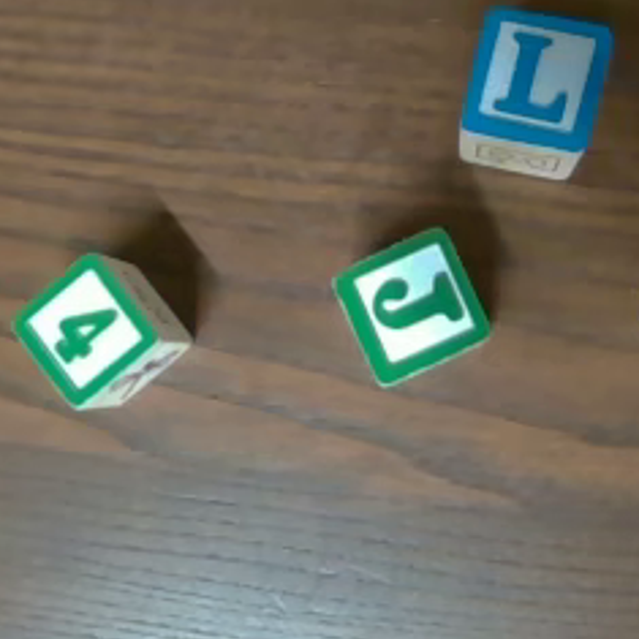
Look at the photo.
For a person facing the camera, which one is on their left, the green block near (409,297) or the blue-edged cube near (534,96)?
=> the blue-edged cube
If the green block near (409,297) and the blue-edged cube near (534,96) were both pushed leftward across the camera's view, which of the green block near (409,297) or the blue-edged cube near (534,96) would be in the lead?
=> the green block
